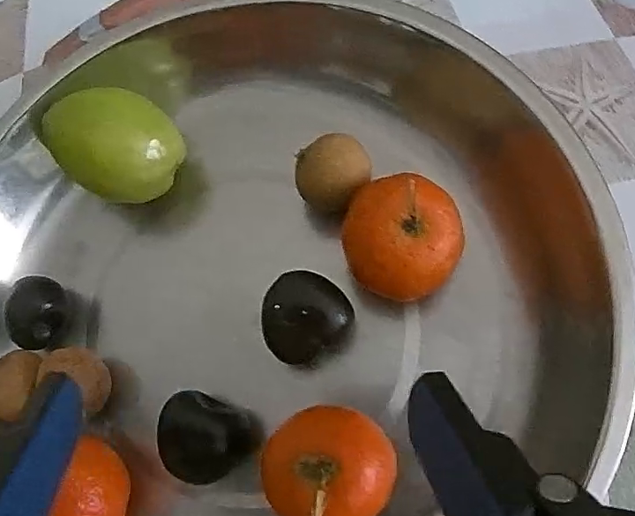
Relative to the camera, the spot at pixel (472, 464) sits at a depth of 8 centimeters.
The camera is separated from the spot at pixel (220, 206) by 19 centimeters.
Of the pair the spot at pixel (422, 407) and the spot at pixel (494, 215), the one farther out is the spot at pixel (494, 215).
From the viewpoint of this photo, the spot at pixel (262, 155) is 19 centimeters away.
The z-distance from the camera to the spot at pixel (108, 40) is 18 centimeters.
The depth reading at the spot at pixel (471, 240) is 17 centimeters.
